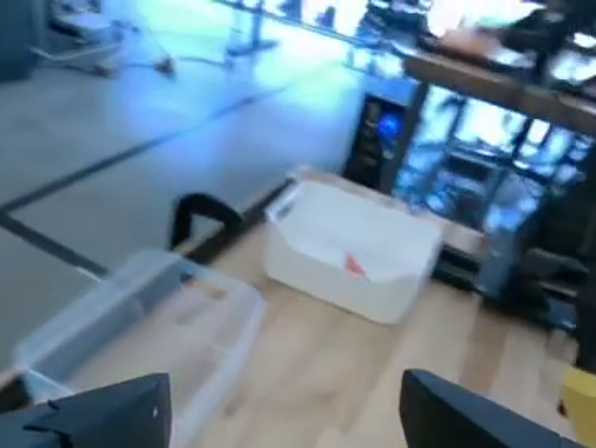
Shifting the gripper to the camera's left: is that moving closer to the yellow block located at (590, 402)? -> No
Stitching this image onto the left end of a panorama, would the yellow block located at (590, 402) sit nearer the stitch line than the far edge? -> Yes
